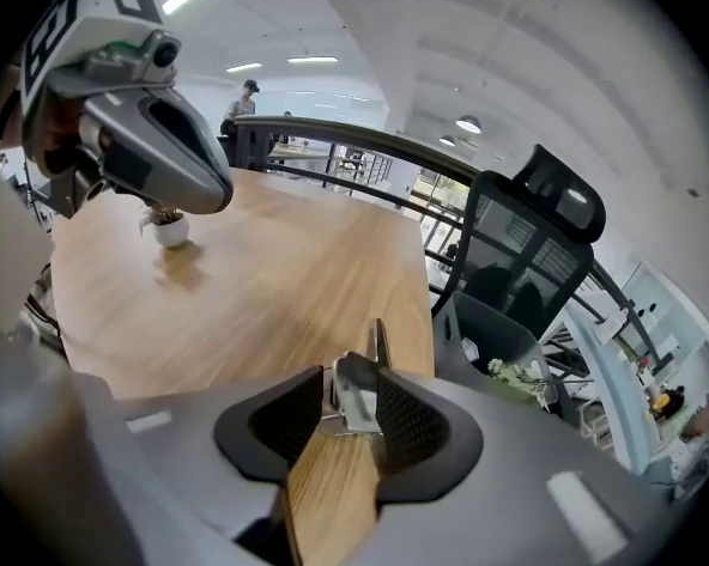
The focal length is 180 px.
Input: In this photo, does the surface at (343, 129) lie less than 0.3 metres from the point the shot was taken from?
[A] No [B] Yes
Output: [A]
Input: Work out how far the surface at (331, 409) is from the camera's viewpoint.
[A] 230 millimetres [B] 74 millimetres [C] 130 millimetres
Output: [C]
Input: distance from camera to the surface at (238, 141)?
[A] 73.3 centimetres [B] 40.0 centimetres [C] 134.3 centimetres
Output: [A]
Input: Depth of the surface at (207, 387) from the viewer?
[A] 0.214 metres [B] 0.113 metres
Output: [B]
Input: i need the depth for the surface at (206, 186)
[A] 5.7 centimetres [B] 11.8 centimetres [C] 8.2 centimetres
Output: [C]
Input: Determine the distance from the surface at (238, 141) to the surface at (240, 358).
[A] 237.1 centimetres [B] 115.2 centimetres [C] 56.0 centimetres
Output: [B]
